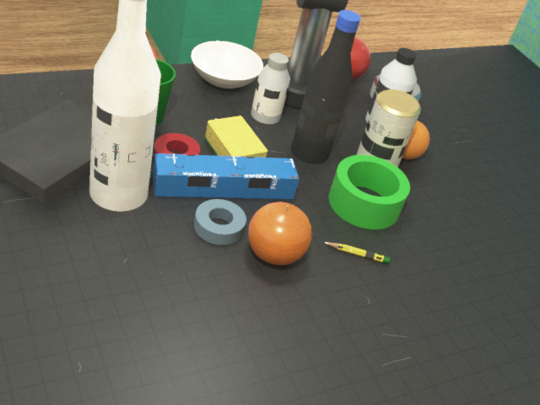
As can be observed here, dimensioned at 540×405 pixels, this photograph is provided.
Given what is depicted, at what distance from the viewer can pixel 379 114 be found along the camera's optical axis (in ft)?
3.33

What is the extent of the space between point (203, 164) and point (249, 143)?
3.54 inches

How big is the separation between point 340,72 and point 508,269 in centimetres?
35.7

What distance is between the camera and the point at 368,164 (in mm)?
1027

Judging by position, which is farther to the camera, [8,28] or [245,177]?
[8,28]

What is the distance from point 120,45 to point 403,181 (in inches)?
17.35

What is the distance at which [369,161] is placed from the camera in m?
1.02

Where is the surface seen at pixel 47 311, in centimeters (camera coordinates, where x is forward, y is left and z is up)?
(78.0, 24.4, -12.0)

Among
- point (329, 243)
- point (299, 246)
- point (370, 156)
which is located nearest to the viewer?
point (299, 246)

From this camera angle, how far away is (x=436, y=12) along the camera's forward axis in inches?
121.37

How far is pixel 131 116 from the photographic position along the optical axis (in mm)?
821

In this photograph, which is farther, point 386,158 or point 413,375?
point 386,158

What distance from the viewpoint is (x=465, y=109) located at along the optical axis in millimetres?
1282

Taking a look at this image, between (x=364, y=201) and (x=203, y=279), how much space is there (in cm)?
24.8

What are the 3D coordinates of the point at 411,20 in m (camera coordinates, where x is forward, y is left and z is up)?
(2.969, -0.590, 0.760)

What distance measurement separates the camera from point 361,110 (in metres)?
1.21

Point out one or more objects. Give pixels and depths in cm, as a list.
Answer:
- box [224, 176]: 94.9 cm

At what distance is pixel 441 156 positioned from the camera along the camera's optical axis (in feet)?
3.79
